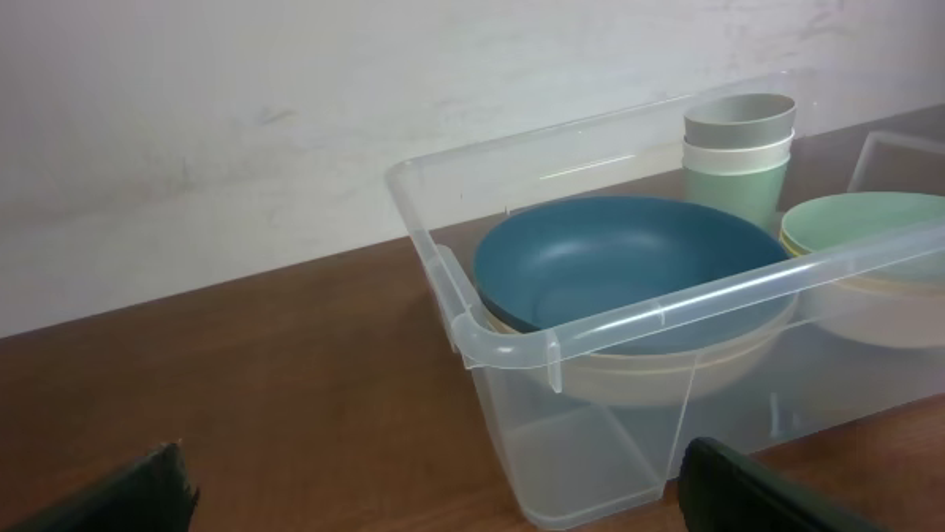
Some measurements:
- distance left right from fingers to the container at pixel 588,450?
- 0.069 m right.
- What is the distance that the fingertips are from the blue bowl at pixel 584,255?
- 0.350 m.
- How far ahead, along the approach direction, is the container at pixel 588,450 from the gripper fingers?
- 0.107 m.
